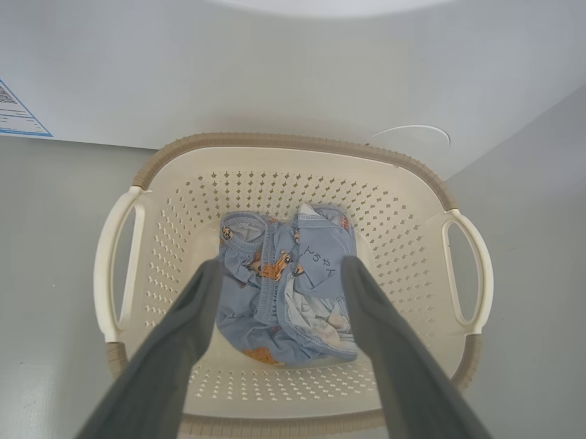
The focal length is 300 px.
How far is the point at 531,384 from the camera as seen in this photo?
38.2cm

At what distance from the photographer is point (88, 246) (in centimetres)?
32.9

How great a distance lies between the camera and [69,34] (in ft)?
0.654

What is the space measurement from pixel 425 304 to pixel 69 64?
1.206 feet

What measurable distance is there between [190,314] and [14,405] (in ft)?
1.117

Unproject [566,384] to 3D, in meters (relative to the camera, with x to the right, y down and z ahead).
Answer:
(0.362, 0.219, 0.391)

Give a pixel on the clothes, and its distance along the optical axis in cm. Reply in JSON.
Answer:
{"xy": [284, 299], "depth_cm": 31.0}

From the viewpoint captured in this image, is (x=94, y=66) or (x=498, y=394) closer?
(x=94, y=66)

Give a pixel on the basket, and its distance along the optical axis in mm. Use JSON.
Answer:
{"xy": [290, 142], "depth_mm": 271}

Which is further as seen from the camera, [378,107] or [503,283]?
[503,283]

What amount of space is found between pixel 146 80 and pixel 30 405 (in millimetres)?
321

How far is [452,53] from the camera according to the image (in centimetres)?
21.8

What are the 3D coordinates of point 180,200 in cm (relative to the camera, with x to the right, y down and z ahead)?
(-10.3, -1.7, 27.4)

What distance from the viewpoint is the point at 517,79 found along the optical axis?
0.790ft

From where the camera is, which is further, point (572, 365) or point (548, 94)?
point (572, 365)

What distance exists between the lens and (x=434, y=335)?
27.0cm

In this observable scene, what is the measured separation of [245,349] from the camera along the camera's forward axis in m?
0.316

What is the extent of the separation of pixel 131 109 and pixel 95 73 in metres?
0.046

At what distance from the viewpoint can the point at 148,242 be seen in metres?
0.233
